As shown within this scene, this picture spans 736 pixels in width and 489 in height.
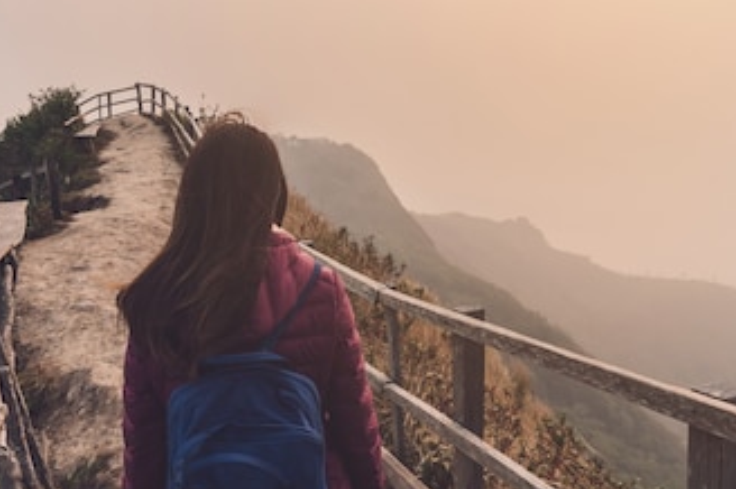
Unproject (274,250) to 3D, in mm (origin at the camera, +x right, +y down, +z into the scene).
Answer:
(-274, 14, 2193)

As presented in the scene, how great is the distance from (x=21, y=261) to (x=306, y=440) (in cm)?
1109

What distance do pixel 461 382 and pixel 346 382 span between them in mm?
1903

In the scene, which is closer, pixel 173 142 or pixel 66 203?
pixel 66 203

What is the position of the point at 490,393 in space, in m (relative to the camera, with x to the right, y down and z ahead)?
(1.28, 1.53, 7.64)

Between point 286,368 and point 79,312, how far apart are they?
837 cm

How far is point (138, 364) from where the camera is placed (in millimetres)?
2251

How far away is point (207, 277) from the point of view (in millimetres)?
2042

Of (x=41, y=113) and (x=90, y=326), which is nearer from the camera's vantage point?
(x=90, y=326)

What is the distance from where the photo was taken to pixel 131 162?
20566 mm

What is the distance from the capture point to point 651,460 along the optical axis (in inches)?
3032

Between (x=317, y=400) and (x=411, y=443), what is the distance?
3.65 meters

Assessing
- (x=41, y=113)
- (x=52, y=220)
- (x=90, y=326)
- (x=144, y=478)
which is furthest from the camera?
(x=41, y=113)

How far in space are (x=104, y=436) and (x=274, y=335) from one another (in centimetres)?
539

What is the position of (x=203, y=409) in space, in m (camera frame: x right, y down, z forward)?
(-0.43, 0.43, 1.97)

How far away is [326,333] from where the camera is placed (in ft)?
7.21

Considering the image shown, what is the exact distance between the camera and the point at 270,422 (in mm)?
1964

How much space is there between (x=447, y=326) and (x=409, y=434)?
1944mm

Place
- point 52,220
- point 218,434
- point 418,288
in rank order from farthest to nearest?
point 52,220 > point 418,288 > point 218,434

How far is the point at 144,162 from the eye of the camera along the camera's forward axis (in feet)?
66.9

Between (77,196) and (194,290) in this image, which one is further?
(77,196)

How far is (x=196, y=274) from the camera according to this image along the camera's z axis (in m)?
2.09

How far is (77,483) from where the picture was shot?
6.20 m
